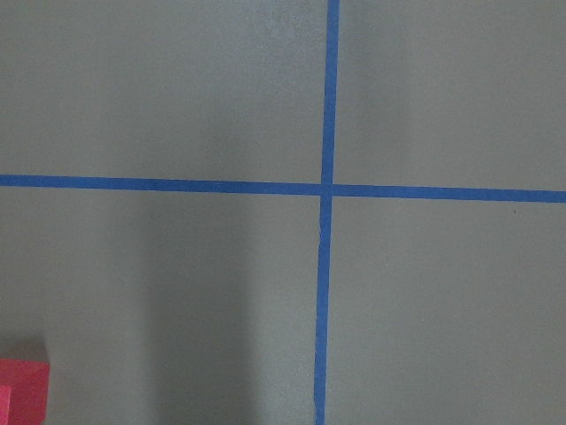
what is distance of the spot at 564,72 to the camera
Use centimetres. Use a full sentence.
The depth of the spot at 564,72 is 35.3 centimetres.

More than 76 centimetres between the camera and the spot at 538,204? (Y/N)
N.

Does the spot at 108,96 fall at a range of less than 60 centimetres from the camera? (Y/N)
Y.

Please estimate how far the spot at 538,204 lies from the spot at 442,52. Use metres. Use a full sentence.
The segment joining the spot at 538,204 and the spot at 442,52 has a length of 0.156 metres.

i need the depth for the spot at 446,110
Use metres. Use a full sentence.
Along the camera's viewing axis, the spot at 446,110 is 0.354 metres out.

